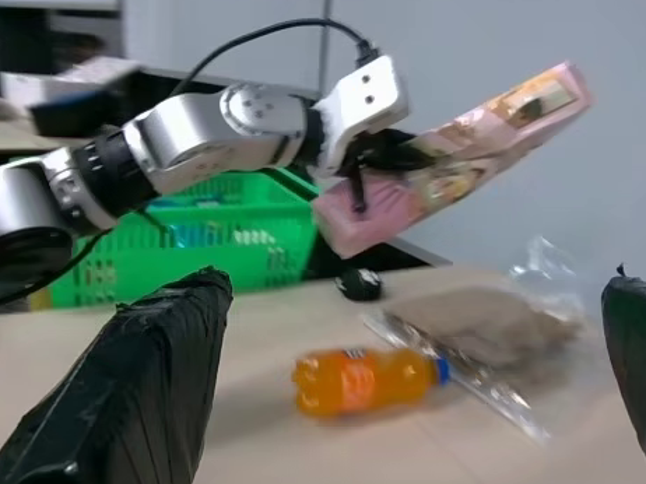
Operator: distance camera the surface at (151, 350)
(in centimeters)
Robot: 7.1 centimeters
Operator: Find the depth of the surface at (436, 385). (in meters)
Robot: 0.529 meters
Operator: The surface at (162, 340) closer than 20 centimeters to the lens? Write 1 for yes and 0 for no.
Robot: 1
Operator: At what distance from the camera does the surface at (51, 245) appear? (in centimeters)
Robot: 37.2 centimeters
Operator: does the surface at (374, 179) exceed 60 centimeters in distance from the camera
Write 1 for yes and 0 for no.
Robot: 0
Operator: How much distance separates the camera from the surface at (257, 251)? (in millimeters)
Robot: 776 millimeters
